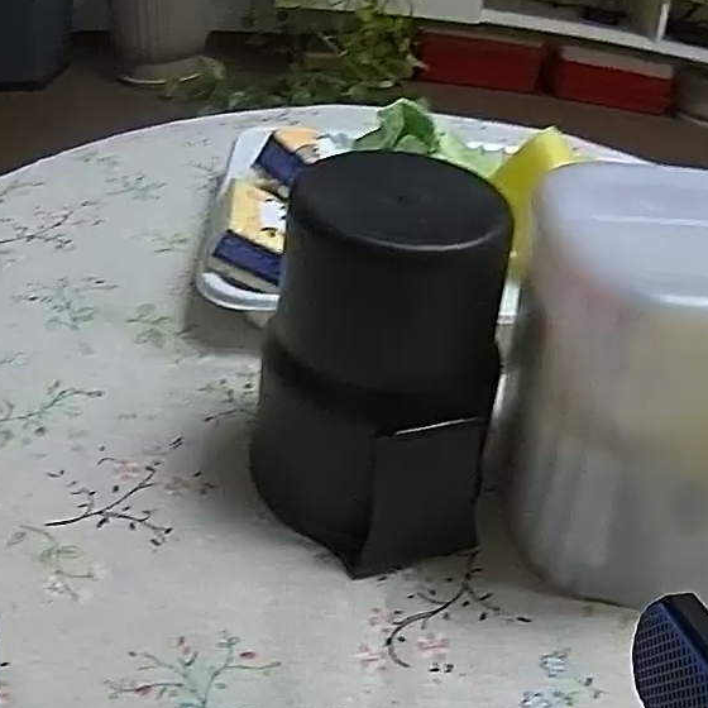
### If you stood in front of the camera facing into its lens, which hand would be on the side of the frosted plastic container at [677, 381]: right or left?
left

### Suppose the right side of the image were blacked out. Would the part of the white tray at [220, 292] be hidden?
no

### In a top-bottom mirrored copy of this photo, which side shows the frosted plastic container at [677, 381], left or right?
right

